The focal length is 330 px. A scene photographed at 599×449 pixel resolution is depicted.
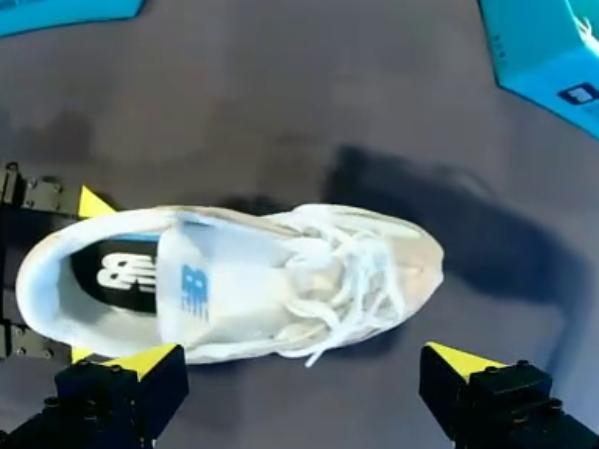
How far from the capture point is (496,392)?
0.202 ft

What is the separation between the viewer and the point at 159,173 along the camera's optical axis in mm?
241

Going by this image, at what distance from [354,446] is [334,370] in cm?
9.8

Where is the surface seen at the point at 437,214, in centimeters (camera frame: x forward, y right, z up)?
(29.8, 13.3, 1.0)

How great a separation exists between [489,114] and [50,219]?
0.435m

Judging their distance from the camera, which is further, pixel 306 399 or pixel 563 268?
pixel 563 268

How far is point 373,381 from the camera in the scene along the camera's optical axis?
10.96 inches

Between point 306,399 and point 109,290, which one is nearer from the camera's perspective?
point 109,290

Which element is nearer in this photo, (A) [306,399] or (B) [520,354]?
(A) [306,399]

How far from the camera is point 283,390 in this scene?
25.8 cm

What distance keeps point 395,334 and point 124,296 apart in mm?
232

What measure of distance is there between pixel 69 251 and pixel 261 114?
0.182m

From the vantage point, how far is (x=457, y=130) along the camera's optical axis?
0.308m

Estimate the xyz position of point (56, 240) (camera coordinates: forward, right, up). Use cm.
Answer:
(13.9, -12.9, -0.8)

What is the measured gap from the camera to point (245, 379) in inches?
9.90

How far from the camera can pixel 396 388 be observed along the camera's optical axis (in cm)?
28.4

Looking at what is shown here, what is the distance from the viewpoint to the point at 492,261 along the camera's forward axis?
1.033 ft
